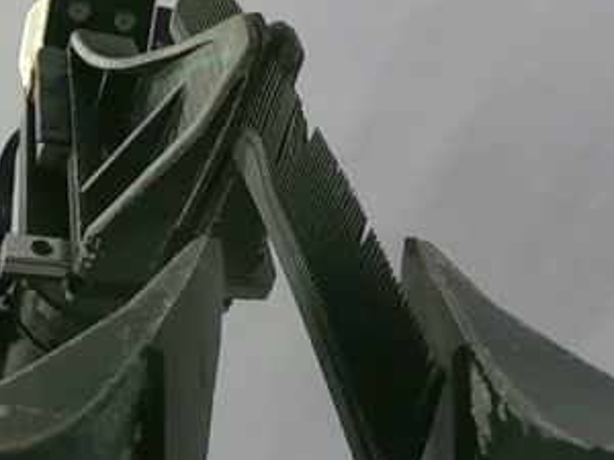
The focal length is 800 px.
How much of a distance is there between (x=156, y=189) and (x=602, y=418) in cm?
14.8

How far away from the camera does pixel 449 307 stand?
0.108 metres

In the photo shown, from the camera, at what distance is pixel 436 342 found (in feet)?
0.361

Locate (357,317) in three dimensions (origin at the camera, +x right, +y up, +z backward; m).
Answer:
(0.008, -0.013, -0.127)

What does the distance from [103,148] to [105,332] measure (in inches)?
5.90

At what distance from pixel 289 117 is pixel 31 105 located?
0.135 meters

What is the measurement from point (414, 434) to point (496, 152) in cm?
59.2

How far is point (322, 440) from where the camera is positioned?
2.460 feet

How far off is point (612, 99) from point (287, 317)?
0.337 meters

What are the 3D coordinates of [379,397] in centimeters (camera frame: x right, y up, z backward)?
(1.0, -2.3, -11.6)

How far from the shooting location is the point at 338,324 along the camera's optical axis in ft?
0.421

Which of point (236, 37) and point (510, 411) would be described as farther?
point (236, 37)

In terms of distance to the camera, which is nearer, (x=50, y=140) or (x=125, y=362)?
(x=125, y=362)

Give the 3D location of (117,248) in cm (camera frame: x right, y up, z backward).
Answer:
(-5.0, -0.5, -21.5)

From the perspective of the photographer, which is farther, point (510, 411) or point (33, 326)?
point (33, 326)

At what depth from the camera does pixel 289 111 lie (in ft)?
0.553

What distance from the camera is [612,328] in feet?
2.407

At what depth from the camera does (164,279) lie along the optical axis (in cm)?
12.3

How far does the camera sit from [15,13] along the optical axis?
605mm

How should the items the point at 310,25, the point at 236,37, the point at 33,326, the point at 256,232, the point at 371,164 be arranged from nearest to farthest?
the point at 236,37, the point at 256,232, the point at 33,326, the point at 310,25, the point at 371,164

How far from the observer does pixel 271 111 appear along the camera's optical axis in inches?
6.99

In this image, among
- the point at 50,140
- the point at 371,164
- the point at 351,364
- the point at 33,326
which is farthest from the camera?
the point at 371,164

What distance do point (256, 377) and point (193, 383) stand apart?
618 mm
